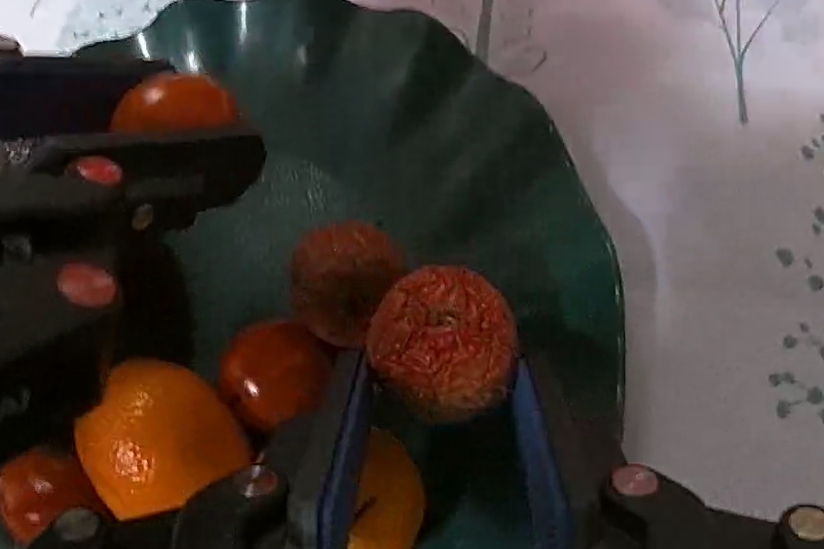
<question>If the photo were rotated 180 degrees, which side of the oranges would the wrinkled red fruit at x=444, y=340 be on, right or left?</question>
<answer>Left.</answer>
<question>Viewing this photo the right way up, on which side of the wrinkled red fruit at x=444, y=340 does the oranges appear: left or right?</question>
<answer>Left.</answer>
